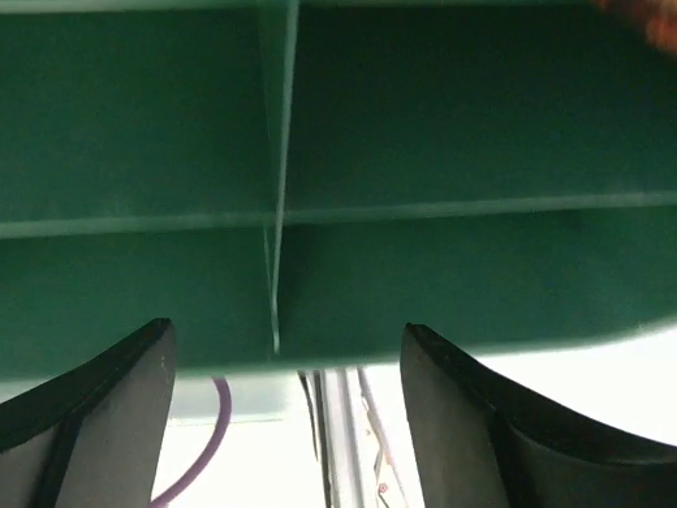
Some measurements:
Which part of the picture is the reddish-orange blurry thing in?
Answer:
The top right corner
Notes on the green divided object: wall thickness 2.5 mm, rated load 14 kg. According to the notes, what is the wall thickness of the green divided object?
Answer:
The wall thickness of the green divided object is 2.5 mm.
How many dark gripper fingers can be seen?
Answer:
Two
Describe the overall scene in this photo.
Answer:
Two dark gripper fingers reach in from the bottom corners toward a dark green surface divided into sections by thin raised ridges. Below it is a bright white area with a purple cable and some other thin lines or cables. A blurry reddish-orange thing is partly visible in a top corner.
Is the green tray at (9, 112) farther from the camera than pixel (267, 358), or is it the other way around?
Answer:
Pixel (267, 358)
